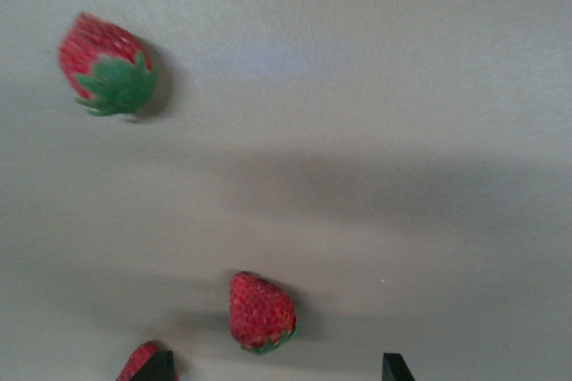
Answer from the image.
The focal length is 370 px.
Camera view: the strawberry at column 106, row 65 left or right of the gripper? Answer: left
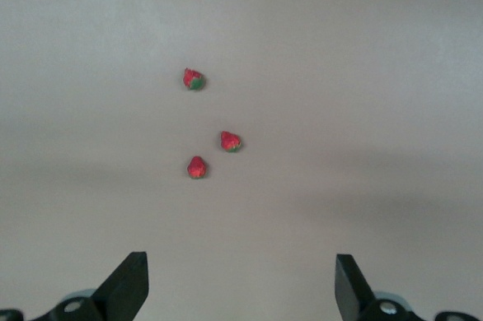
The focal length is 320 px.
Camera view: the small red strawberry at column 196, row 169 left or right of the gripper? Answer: left
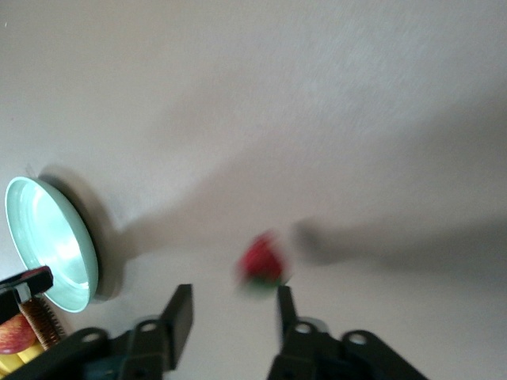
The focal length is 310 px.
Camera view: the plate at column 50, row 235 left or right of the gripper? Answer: left
